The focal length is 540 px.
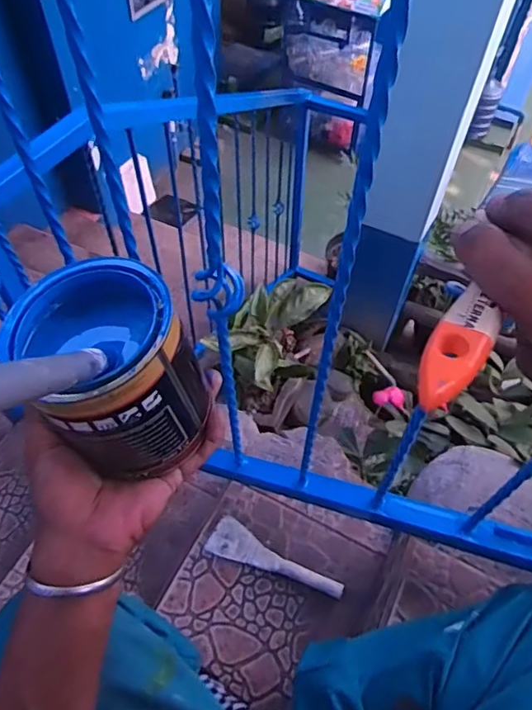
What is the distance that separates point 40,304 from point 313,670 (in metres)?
0.562

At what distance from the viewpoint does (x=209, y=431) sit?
1.353ft

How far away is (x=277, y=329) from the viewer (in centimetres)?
189.0

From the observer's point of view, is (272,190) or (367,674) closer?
(367,674)

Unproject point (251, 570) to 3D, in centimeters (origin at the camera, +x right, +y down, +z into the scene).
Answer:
(-2.4, 36.4, 93.4)

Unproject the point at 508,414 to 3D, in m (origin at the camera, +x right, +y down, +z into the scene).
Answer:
(0.502, 0.122, 1.117)

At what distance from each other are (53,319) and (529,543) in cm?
61.0

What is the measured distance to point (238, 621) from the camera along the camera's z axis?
0.897m

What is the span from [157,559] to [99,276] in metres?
0.896

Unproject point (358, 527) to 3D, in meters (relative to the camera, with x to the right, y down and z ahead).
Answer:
(0.166, 0.306, 0.978)

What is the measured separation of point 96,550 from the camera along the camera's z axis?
0.359 metres

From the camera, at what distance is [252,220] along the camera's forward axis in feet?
6.688

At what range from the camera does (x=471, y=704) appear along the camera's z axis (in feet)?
1.958

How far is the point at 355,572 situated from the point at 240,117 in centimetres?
128.9

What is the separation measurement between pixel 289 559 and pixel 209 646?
0.186 metres

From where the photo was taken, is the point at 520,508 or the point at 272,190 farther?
the point at 272,190

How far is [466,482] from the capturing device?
3.191ft

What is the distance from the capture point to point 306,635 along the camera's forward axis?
886mm

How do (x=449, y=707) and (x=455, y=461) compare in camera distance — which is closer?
(x=449, y=707)

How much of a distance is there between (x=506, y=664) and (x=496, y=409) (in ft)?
2.075

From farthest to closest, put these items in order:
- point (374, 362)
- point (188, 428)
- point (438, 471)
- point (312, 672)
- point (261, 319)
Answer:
point (374, 362), point (261, 319), point (438, 471), point (312, 672), point (188, 428)

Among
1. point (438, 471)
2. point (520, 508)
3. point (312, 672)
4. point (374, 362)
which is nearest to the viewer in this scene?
point (312, 672)

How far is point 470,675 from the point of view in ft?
2.015
